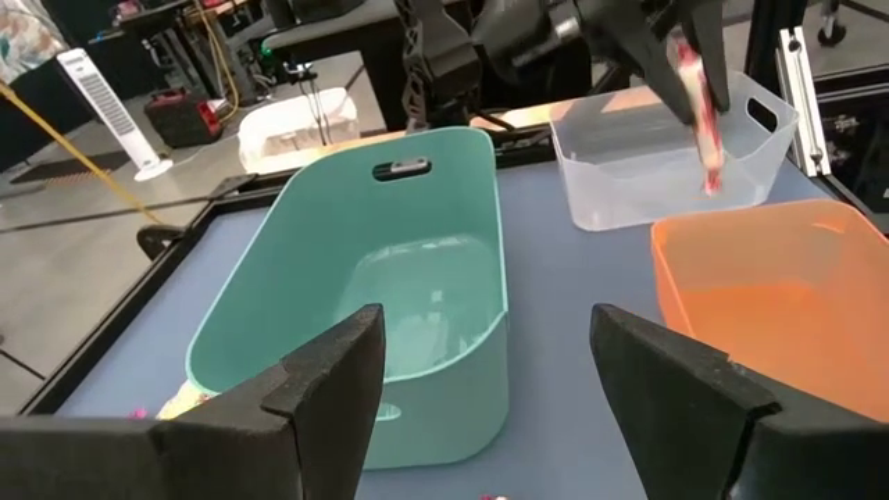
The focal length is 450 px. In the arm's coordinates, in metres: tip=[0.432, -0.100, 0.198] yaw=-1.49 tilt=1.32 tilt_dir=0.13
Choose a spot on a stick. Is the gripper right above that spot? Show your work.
Stick: pixel (700, 106)
Going straight down, the gripper lands: below the picture
Error right in the picture ≈ 0.122 m
Error up in the picture ≈ 0.162 m
Picture right, in the arm's axes = (cos(yaw), sin(yaw)) = (cos(-1.49), sin(-1.49)) = (0.081, -0.997)
Picture up, in the arm's axes = (-sin(yaw), cos(yaw)) = (0.997, 0.081)
Move = error right * picture right + error up * picture up = 0.122 * (0.081, -0.997) + 0.162 * (0.997, 0.081) = (0.171, -0.109) m
Goal = tip + move = (0.432, -0.100) + (0.171, -0.109) = (0.603, -0.209) m
Distance to move = sqrt(0.171^2 + (-0.109)^2) = 0.203 m
Lined up (within 0.02 m)? 0.203 >= 0.02, so no
